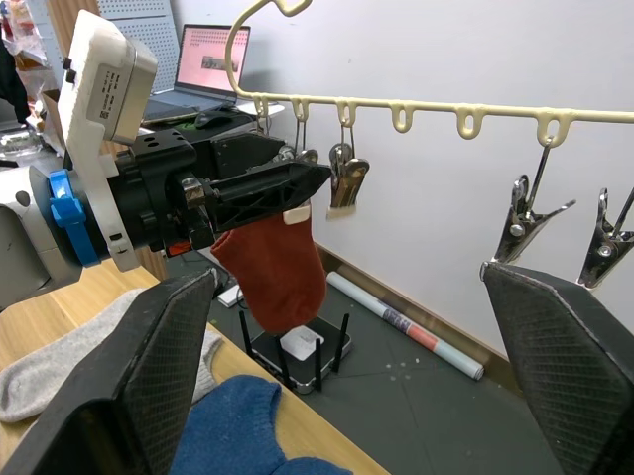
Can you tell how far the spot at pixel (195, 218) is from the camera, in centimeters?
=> 18.6cm
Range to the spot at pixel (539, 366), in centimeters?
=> 8.1cm
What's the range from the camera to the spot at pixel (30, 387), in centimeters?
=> 34.7cm
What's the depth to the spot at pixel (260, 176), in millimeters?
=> 200mm
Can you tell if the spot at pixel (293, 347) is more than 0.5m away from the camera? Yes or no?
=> Yes
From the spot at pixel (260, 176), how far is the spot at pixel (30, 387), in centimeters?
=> 32.1cm
